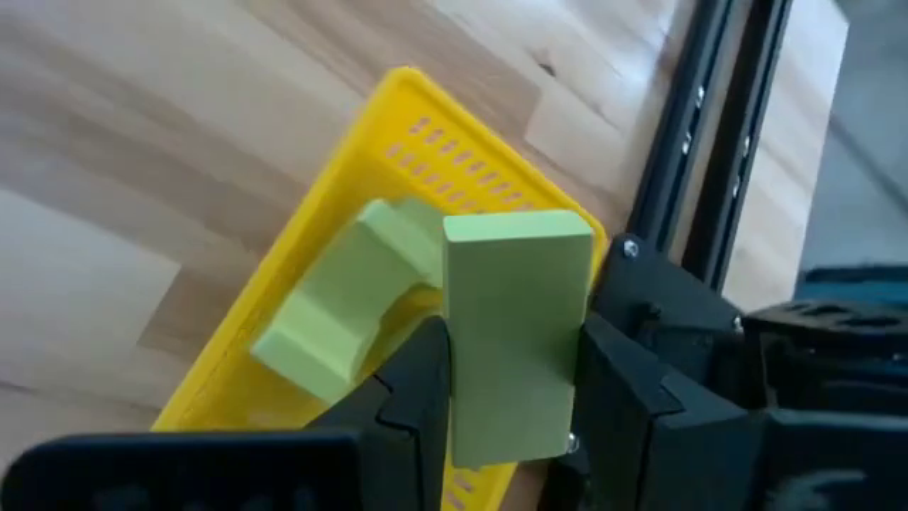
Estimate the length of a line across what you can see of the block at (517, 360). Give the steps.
Physical size ~ 5.8 cm
Edge pixels: (517, 213), (517, 460)
Size in pixels = 460 - 213 = 247 px
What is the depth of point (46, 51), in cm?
16.1
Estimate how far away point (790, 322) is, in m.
0.18
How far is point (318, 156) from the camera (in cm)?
20.3
